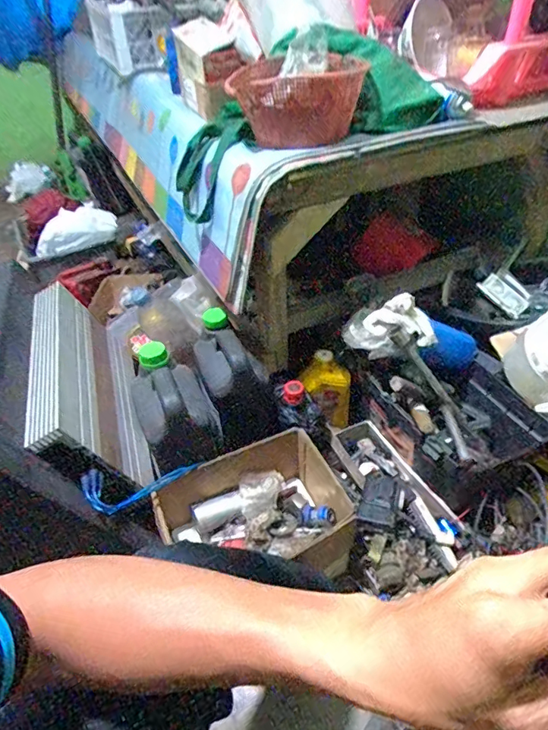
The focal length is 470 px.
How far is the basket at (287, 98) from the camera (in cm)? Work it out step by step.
Opposite edges: (224, 87), (364, 80)
Physical size ≈ 22.2 cm
Size in the image = √((364 − 224)² + (87 − 80)²) = 140 px
Depth = focal length × physical size ÷ size in the image = 470 × 22.2 ÷ 140 = 74.5 cm
